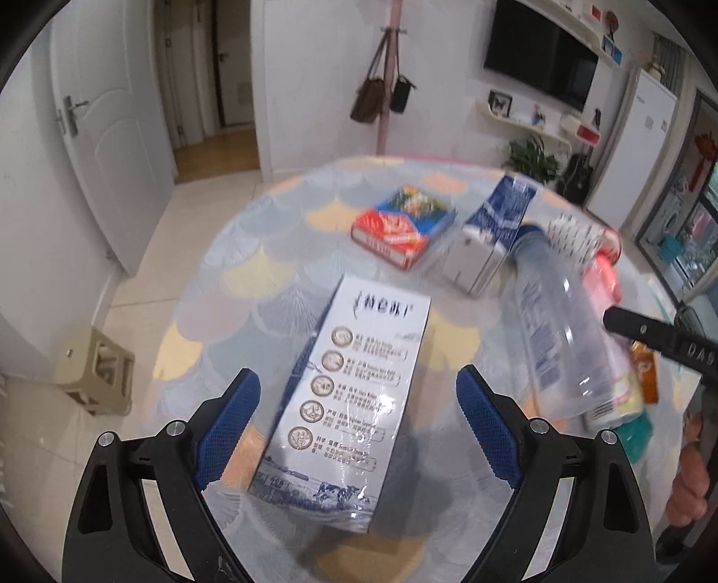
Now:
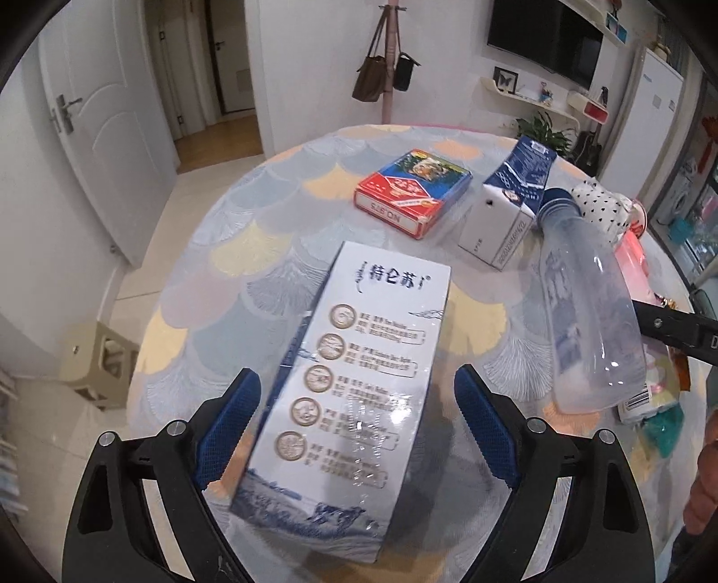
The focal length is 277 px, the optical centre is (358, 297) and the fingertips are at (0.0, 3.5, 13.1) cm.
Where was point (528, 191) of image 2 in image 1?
[502, 231]
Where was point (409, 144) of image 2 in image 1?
[402, 178]
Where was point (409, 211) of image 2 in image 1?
[398, 247]
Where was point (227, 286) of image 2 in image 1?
[239, 306]
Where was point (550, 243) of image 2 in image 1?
[524, 274]
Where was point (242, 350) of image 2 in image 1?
[254, 362]
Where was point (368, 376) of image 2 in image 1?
[362, 384]
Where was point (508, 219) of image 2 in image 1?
[482, 257]
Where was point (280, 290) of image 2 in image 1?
[286, 312]
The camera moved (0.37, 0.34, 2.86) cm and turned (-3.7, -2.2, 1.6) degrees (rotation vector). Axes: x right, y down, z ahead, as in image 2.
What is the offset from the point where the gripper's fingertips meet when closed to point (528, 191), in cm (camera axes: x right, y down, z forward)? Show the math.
Same point in image 1: (502, 231)
Lens distortion: too large to triangulate
Depth by eye ≈ 14.0 cm
Right of the camera ≈ 10.6 cm
Down from the camera ≈ -6.7 cm
Offset = (right, down, depth) − fingertips = (10.6, -6.7, 14.0) − (0.0, 3.5, 13.1) = (10.6, -10.2, 0.9) cm
Between the fingers? no
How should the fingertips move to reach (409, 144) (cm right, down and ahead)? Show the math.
Same point in image 1: (402, 178)
Lens distortion: too large to triangulate
Depth by eye ≈ 25.3 cm
Right of the camera ≈ 5.3 cm
Down from the camera ≈ -16.0 cm
Offset = (right, down, depth) − fingertips = (5.3, -16.0, 25.3) − (0.0, 3.5, 13.1) = (5.3, -19.5, 12.2) cm
Between the fingers? no
